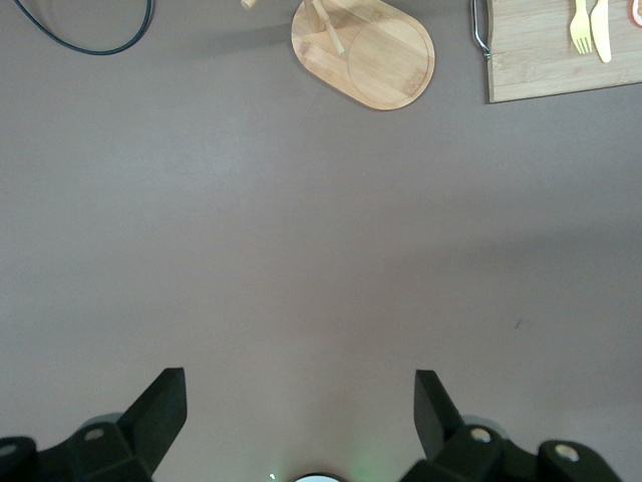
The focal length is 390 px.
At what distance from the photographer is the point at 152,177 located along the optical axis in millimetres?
621

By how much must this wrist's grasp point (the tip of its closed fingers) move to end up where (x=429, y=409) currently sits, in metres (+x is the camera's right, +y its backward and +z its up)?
(0.045, 0.039, 0.009)

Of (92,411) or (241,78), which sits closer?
(241,78)

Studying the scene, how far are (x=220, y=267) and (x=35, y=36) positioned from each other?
17.57 inches

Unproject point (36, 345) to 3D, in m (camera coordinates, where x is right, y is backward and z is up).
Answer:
(-0.509, -0.682, -0.178)

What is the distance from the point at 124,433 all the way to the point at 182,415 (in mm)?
37

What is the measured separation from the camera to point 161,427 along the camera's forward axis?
5.05 inches

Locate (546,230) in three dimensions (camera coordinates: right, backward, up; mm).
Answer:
(354, -617, 24)

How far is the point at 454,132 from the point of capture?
23.37 inches

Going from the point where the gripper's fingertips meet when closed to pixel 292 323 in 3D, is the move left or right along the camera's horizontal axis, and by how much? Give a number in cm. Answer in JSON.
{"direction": "left", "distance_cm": 4.3}

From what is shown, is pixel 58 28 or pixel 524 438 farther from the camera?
pixel 524 438

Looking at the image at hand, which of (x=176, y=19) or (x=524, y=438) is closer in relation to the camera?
(x=176, y=19)

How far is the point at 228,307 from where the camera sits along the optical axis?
658 millimetres

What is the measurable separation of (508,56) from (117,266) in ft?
2.270

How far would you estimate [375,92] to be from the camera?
578mm

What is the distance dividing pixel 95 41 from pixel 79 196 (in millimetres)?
239

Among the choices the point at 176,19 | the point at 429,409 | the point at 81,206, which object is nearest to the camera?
the point at 429,409

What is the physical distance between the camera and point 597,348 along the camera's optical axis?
25.57 inches

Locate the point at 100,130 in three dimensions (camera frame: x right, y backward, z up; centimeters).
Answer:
(-35.3, -61.0, 18.2)

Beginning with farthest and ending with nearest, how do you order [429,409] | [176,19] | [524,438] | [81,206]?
[524,438], [81,206], [176,19], [429,409]

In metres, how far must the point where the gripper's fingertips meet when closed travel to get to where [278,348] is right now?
0.522

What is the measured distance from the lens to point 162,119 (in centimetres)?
60.4

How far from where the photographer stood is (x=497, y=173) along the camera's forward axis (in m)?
0.603

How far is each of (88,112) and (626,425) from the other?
1.039 meters

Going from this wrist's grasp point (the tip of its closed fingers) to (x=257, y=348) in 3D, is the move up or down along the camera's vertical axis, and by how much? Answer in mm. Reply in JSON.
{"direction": "down", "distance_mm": 116}

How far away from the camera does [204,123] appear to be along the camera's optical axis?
0.603 metres

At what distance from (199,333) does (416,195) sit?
43.3cm
